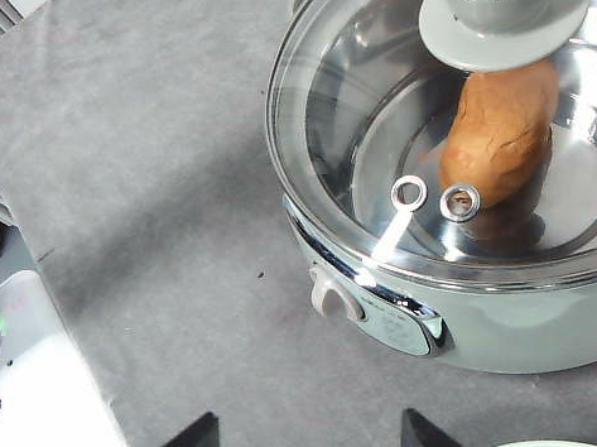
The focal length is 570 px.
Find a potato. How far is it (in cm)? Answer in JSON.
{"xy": [500, 138], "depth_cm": 29.8}
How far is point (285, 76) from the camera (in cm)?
31.8
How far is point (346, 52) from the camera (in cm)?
34.4
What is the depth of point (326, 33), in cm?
33.2
